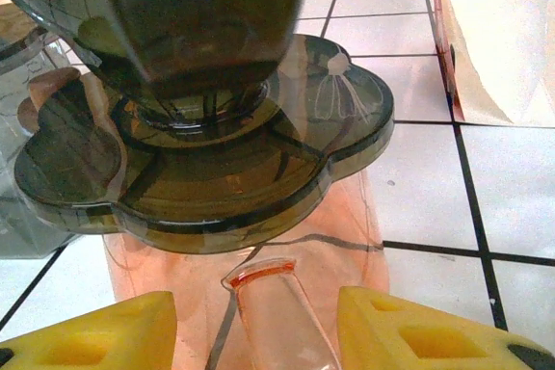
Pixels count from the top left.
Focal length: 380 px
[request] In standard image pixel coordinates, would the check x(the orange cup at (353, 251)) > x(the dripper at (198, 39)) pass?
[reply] yes
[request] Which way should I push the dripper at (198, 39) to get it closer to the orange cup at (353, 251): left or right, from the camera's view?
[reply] right
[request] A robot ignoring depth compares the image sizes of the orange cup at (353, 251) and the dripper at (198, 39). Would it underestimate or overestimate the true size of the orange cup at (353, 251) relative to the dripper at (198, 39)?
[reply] underestimate
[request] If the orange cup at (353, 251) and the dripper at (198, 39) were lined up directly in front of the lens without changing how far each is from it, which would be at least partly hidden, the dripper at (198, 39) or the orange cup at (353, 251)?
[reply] the orange cup
